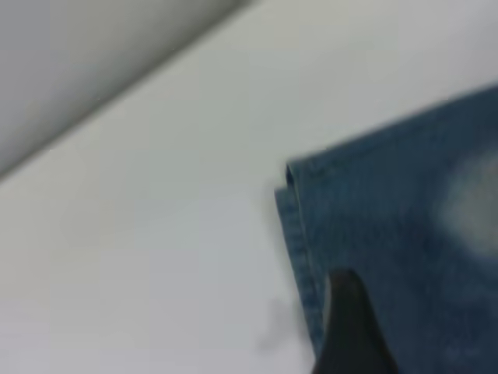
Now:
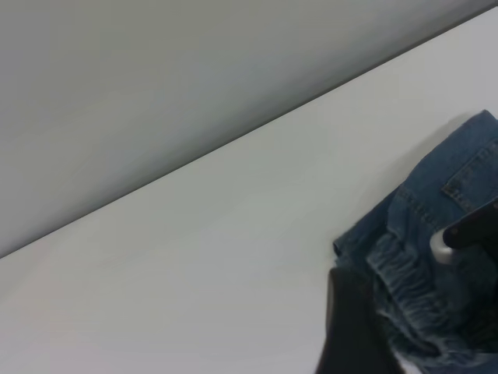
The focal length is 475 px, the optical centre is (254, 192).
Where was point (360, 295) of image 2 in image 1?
on the gripper
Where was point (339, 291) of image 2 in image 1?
on the gripper
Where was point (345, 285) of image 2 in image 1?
on the gripper
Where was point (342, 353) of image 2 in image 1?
on the gripper
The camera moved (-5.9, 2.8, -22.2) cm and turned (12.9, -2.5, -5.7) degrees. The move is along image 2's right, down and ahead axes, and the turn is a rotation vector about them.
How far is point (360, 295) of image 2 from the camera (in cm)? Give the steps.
In image 1: it moves with the camera, so can't triangulate
Estimated depth ≈ 10.8 cm
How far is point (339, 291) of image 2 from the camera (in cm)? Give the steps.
In image 1: it moves with the camera, so can't triangulate
Estimated depth ≈ 11.1 cm
